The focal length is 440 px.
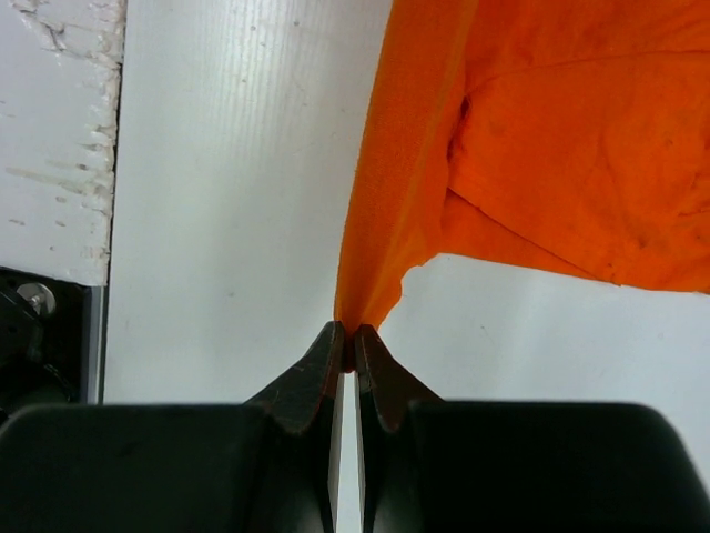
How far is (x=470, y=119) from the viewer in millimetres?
286

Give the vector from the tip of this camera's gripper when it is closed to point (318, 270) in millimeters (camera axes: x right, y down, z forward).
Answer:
(-24, -17, 176)

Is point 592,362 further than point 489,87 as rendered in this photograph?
Yes

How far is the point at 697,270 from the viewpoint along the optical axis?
1.041 feet

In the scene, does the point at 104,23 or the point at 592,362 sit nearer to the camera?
the point at 104,23

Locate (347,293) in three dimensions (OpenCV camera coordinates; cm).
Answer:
(-0.1, 1.0, 15.4)

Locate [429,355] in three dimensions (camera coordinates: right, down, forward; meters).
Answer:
(0.063, 0.072, 0.348)

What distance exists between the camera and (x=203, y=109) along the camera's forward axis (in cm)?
29.0

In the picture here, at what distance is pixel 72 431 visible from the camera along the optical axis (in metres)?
0.03

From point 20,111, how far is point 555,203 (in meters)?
0.37

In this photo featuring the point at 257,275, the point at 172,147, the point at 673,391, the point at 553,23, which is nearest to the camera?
the point at 553,23

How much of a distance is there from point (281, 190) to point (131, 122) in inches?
4.32

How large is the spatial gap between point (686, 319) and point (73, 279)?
47.0cm

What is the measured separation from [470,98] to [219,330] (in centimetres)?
24.9

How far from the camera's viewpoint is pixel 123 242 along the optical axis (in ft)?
1.05

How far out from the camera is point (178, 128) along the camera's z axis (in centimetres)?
29.4

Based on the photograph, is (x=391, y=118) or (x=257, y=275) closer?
(x=391, y=118)

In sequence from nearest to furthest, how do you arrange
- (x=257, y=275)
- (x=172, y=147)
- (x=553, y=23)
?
(x=553, y=23)
(x=172, y=147)
(x=257, y=275)

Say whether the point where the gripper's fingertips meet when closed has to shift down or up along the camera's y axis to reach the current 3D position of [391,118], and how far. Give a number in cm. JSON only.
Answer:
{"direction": "up", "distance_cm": 6.8}

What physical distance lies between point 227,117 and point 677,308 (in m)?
0.36

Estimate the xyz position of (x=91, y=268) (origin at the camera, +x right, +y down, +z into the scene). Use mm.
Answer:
(-194, 3, 324)

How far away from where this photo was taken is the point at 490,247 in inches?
12.40

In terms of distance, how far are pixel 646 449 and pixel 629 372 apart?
0.39 meters

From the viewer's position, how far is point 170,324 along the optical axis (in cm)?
34.2

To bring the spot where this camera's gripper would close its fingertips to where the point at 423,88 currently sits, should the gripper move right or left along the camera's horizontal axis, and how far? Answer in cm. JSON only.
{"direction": "right", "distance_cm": 2.3}

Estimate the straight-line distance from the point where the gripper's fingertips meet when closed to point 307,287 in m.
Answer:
0.18

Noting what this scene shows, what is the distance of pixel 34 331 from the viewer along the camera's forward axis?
1.106 feet
